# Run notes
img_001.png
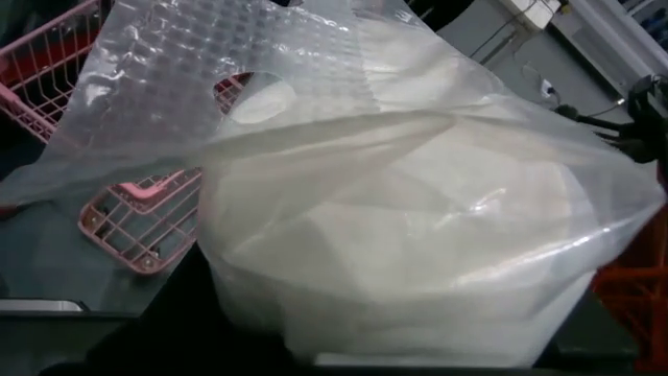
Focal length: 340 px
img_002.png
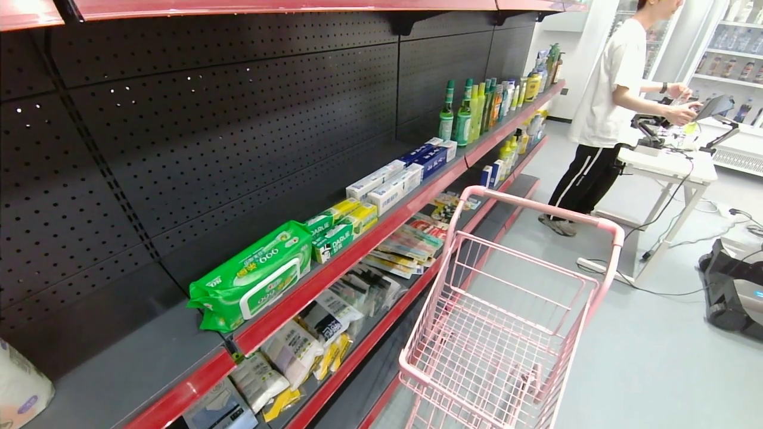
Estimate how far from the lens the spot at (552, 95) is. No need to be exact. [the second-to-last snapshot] Approximately 8 feet
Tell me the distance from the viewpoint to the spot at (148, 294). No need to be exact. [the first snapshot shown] Approximately 3 feet
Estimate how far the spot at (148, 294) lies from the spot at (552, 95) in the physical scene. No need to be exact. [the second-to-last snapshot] Approximately 9 feet
